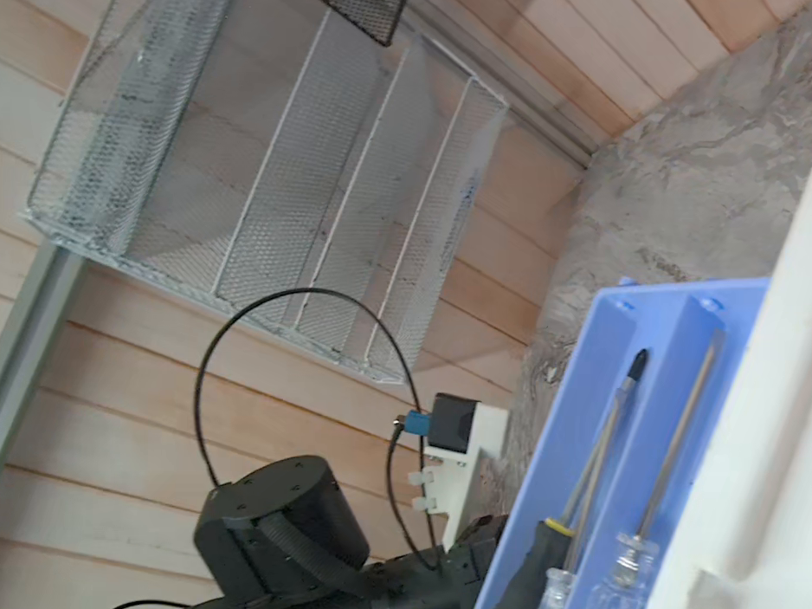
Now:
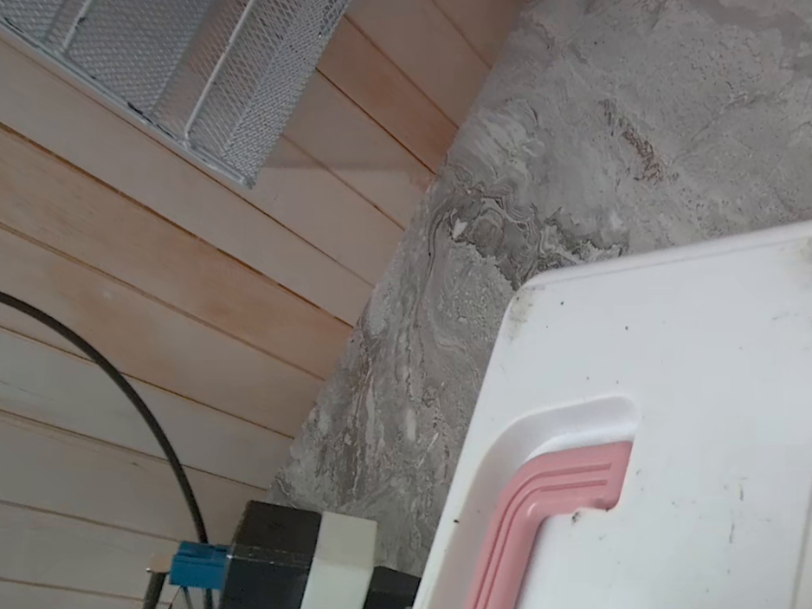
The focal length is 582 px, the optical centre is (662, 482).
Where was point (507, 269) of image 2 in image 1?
hidden
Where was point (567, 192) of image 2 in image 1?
hidden
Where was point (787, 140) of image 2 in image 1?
[770, 226]
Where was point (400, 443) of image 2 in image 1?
hidden
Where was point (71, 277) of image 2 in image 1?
hidden
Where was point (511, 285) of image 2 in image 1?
hidden
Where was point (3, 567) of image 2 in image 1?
out of view
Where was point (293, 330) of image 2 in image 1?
hidden
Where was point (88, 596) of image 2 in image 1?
out of view
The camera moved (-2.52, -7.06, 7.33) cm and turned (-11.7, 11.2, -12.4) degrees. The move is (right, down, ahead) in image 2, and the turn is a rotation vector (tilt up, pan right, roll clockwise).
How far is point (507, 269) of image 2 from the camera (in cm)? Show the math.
Same point in image 1: hidden, so can't triangulate
Estimated depth ≈ 45.8 cm
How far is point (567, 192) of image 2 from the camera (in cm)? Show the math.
Same point in image 1: hidden, so can't triangulate
Estimated depth ≈ 44.3 cm
